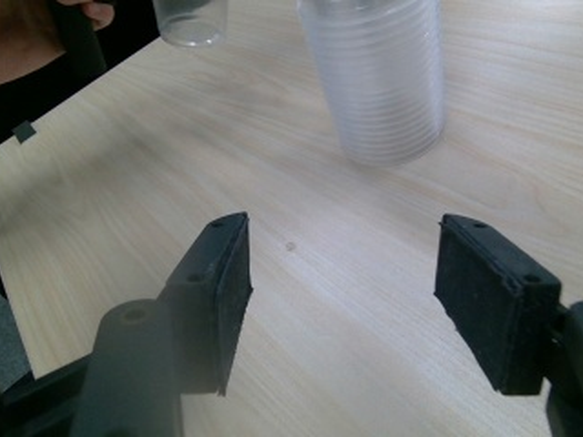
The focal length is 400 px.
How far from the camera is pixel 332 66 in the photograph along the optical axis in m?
0.203

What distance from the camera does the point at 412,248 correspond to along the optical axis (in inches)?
7.85

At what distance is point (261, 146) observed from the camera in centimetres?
29.7

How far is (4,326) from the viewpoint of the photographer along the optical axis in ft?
4.336

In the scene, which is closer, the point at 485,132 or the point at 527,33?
the point at 485,132

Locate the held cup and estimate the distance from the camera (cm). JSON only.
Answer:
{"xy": [190, 20], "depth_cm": 27.3}

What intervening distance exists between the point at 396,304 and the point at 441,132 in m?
0.121

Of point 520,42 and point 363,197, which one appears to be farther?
point 520,42

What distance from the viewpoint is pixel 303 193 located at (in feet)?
0.823

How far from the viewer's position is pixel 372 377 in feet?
0.550

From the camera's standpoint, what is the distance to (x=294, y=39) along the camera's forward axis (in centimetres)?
39.0

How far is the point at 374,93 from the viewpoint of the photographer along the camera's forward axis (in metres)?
0.205

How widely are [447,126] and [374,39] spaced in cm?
9.1

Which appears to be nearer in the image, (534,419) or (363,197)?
(534,419)

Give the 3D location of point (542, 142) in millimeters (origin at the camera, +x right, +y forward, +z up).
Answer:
(139, 213, 42)

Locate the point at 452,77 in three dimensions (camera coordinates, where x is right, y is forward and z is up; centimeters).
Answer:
(11.4, 27.3, 9.9)

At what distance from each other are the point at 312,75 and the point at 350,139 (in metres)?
0.123

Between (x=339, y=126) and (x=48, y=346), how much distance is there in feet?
0.719
